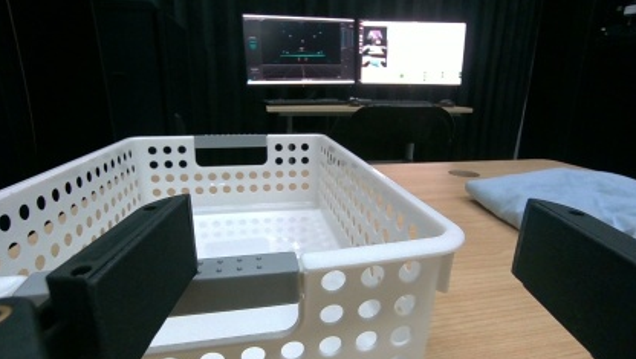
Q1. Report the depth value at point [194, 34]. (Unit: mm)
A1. Close to 1983 mm.

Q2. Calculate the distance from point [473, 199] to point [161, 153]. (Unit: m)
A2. approx 0.379 m

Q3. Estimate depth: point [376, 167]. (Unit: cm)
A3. Estimated at 59.1 cm.

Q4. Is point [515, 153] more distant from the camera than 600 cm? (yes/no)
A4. No

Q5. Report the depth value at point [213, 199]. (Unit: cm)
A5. 37.2 cm.

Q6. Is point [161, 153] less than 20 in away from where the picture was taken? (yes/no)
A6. Yes

